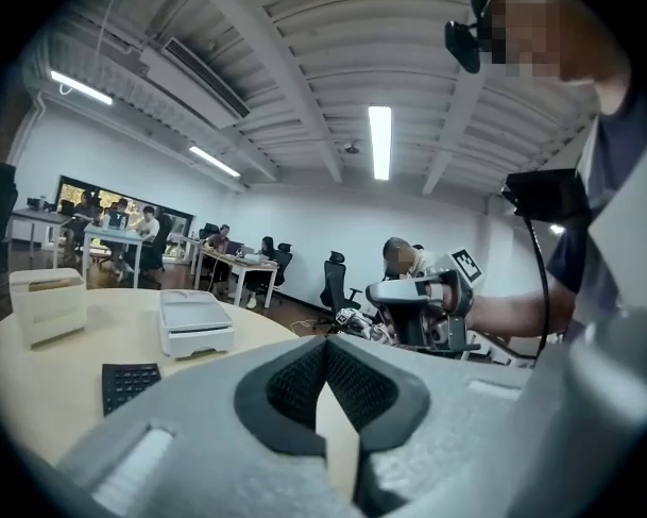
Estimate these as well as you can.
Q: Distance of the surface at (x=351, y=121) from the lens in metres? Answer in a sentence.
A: Judging by eye, the surface at (x=351, y=121) is 1.77 m from the camera.
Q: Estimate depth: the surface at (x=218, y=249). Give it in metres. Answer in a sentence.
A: The camera sees the surface at (x=218, y=249) at a depth of 2.48 m.
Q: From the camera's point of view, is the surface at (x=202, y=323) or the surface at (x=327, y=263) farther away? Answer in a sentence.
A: Checking the surface at (x=327, y=263) against the surface at (x=202, y=323), the farther from the camera turns out to be the surface at (x=327, y=263).
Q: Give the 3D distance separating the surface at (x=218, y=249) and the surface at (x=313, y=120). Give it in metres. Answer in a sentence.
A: The actual distance between the surface at (x=218, y=249) and the surface at (x=313, y=120) is close to 2.44 m.
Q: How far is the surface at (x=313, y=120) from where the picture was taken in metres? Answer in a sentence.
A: The surface at (x=313, y=120) sits 1.61 m from the camera.
